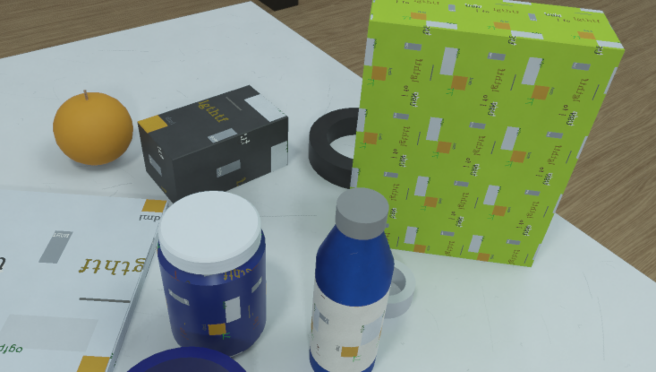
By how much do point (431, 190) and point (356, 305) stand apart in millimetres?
148

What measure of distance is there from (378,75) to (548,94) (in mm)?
118

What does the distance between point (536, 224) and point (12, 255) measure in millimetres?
424

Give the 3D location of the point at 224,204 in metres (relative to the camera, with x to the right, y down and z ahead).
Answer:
(-0.069, 0.013, 0.389)

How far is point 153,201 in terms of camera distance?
1.724 feet

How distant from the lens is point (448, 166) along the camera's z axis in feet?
1.470

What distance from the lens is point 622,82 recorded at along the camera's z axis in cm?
205.5

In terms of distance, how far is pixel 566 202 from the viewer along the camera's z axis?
153.7 cm

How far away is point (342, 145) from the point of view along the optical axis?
0.627 meters

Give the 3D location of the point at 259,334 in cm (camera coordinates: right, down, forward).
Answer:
(-5.0, 11.0, 43.0)

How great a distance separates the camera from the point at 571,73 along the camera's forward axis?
38.6 centimetres

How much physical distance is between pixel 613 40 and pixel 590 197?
129.4cm

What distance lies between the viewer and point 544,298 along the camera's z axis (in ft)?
1.584

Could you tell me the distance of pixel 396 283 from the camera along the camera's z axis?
48.4 centimetres

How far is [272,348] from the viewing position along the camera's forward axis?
432mm

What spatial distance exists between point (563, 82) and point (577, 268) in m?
0.197

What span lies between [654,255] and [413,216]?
1.180 m

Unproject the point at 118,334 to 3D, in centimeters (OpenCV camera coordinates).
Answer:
(-15.0, 10.7, 42.0)
